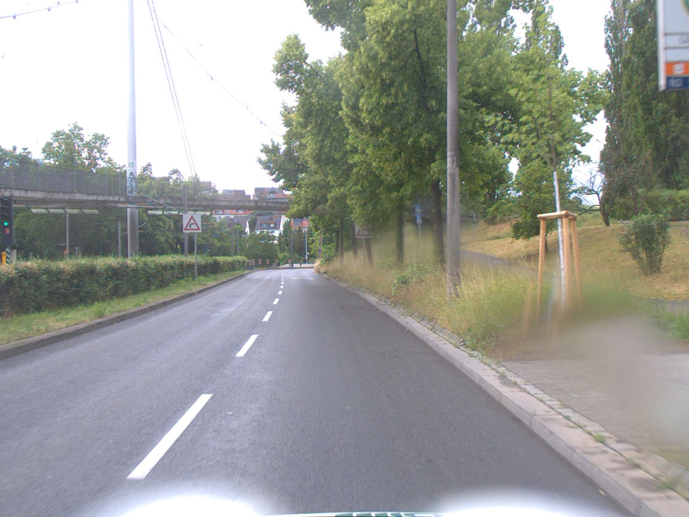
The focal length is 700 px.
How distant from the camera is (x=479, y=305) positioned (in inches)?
498

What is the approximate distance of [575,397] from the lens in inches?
272

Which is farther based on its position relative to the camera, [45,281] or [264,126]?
[264,126]

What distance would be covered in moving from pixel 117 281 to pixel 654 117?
38.4 meters

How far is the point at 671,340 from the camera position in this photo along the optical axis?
1020 cm

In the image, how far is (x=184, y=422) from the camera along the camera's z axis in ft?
21.4

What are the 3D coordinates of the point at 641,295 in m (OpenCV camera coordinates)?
(4.92, 0.58, 11.46)

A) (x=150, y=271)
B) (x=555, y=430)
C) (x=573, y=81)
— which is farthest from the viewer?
(x=150, y=271)

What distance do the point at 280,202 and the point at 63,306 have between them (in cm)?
3567

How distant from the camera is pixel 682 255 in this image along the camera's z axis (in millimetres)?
23951

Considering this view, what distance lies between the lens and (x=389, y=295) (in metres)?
22.5

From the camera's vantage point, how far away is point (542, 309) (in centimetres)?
1111

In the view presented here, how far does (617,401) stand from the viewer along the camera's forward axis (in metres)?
6.63

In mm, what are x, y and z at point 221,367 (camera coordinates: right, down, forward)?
(-1692, 1430, 9594)

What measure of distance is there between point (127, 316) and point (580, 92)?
11254 mm

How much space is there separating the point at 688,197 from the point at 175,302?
106ft

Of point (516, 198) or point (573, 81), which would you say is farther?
point (516, 198)

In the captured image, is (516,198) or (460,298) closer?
(460,298)

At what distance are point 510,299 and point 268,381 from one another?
6.64 metres

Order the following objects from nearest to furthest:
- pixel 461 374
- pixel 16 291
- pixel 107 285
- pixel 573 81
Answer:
pixel 461 374 → pixel 573 81 → pixel 16 291 → pixel 107 285

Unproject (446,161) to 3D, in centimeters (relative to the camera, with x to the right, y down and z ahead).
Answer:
(265, -241, 1802)

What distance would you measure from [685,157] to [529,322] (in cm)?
3986

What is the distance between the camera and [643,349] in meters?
9.66
